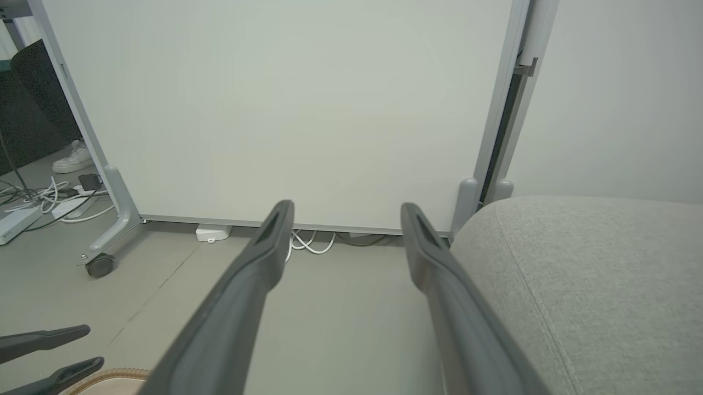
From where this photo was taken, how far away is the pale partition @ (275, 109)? About 59.9 cm
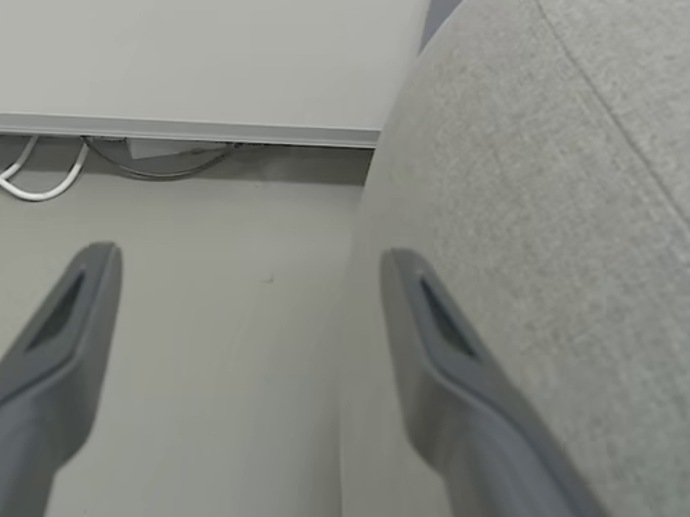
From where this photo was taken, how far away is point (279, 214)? About 65.8 cm
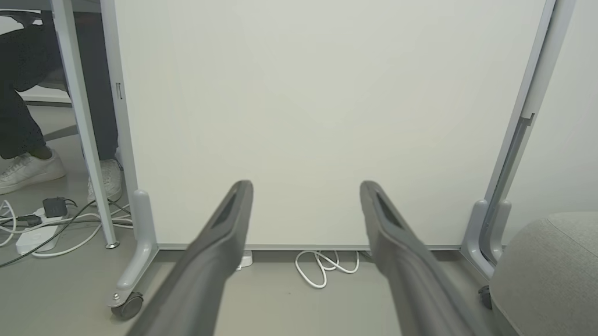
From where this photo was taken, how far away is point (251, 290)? About 77.4 cm
